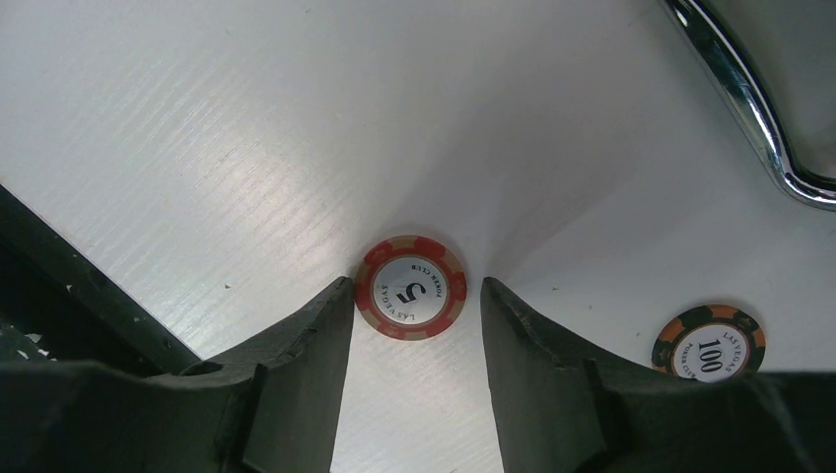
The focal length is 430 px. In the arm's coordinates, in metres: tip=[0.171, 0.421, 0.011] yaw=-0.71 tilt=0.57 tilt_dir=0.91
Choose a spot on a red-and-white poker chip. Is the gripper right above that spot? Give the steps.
Red-and-white poker chip: at (410, 285)
Where the gripper would land: (417, 282)
Gap right in the image ≈ -0.002 m
Gap up in the image ≈ -0.002 m
Image right, in the arm's axes = (cos(yaw), sin(yaw)) = (cos(-0.71), sin(-0.71)) = (0.758, -0.652)
Image up, in the arm's axes = (-sin(yaw), cos(yaw)) = (0.652, 0.758)
Move = gap right × image right + gap up × image up = -0.002 × (0.758, -0.652) + (-0.002) × (0.652, 0.758) = (-0.003, 0.000) m
Goal = tip + move = (0.171, 0.421) + (-0.003, 0.000) = (0.168, 0.421) m
Length of the move = √((-0.003)² + 0.000²) = 0.003 m
Lined up (within 0.02 m)? 0.003 < 0.02, so yes
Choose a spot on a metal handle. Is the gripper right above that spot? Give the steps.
Metal handle: at (808, 186)
Where the gripper would land: (417, 282)
Gap right in the image ≈ 0.121 m
Gap up in the image ≈ 0.037 m
Image right, in the arm's axes = (cos(yaw), sin(yaw)) = (cos(-0.71), sin(-0.71)) = (0.758, -0.652)
Image up, in the arm's axes = (-sin(yaw), cos(yaw)) = (0.652, 0.758)
Move = gap right × image right + gap up × image up = 0.121 × (0.758, -0.652) + 0.037 × (0.652, 0.758) = (0.116, -0.051) m
Goal = tip + move = (0.171, 0.421) + (0.116, -0.051) = (0.287, 0.370) m
Length of the move = √(0.116² + (-0.051)²) = 0.127 m
Lined up (within 0.02 m)? 0.127 ≥ 0.02, so no
